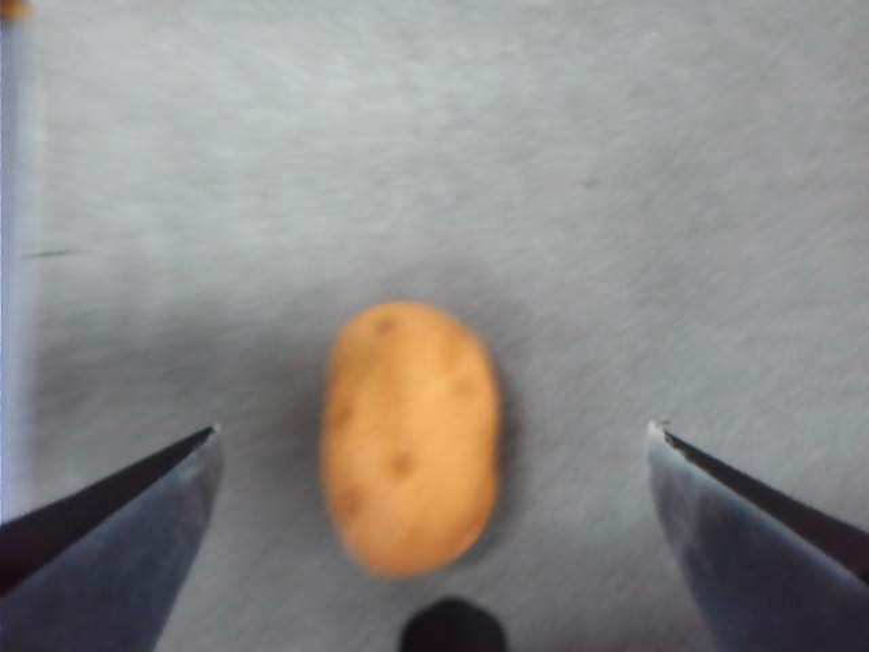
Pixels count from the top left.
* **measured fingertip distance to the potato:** 5.1 centimeters
